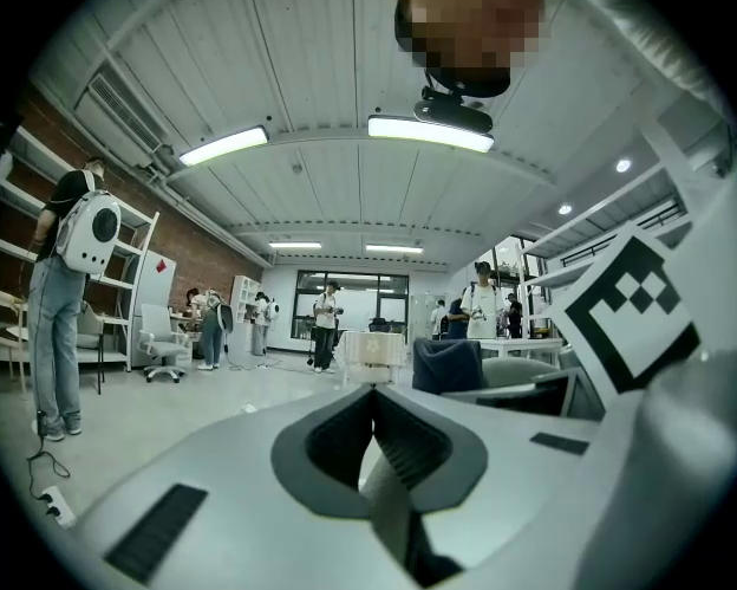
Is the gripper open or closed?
Closed, or nearly closed
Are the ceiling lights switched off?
No, the ceiling lights are on.
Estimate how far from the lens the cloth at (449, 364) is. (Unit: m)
~0.14 m.
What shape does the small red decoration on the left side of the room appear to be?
The small red decoration looks like a diamond.
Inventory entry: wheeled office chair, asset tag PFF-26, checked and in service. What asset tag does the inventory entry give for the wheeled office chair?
The asset tag for the wheeled office chair is PFF-26.
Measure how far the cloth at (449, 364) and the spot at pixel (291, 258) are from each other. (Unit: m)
~5.49 m.
